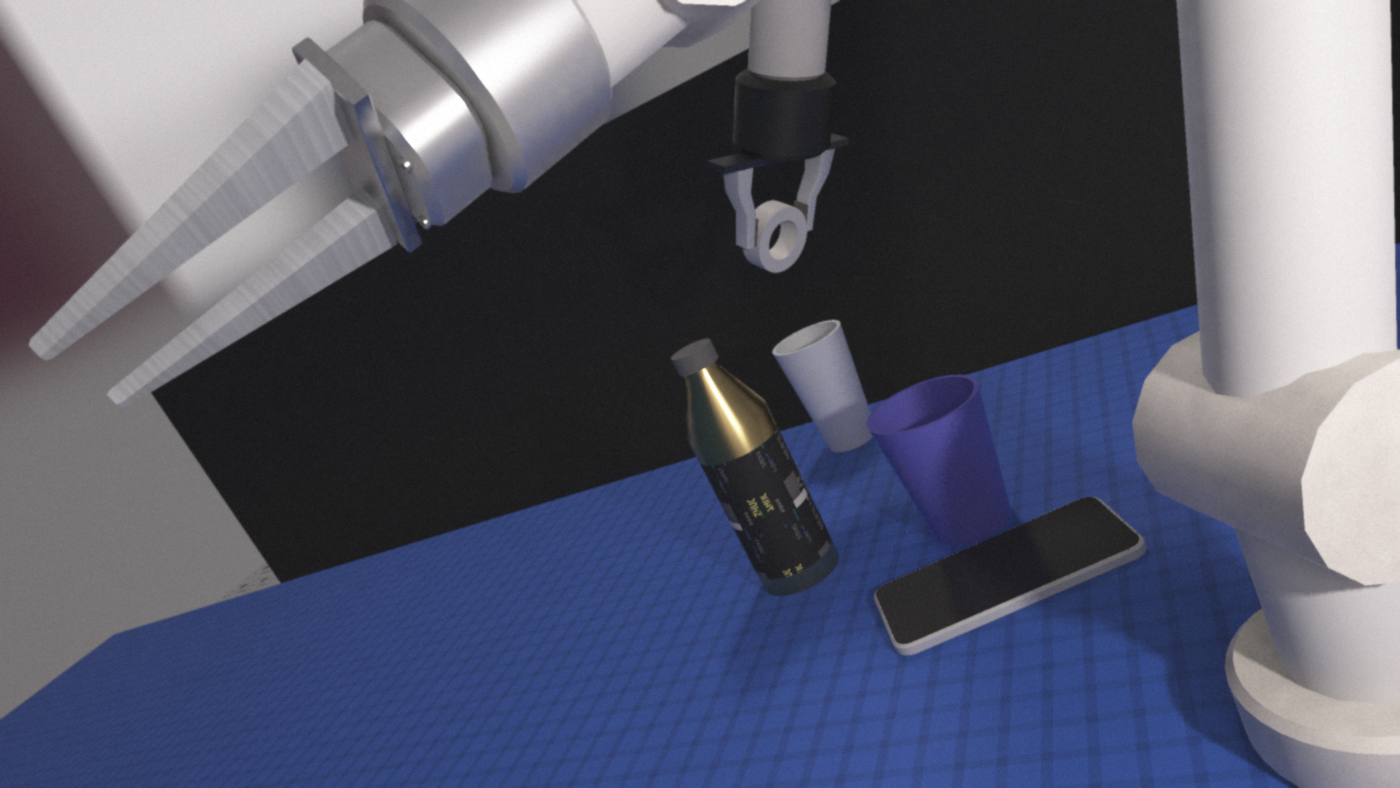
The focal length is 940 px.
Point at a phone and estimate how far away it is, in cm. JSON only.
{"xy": [1006, 574], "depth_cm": 55.9}
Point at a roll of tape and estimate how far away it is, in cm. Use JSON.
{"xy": [787, 238], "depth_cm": 75.3}
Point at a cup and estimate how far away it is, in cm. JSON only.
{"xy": [827, 383], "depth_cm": 82.8}
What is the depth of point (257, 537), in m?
1.81
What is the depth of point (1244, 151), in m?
0.30
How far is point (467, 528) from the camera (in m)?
1.18
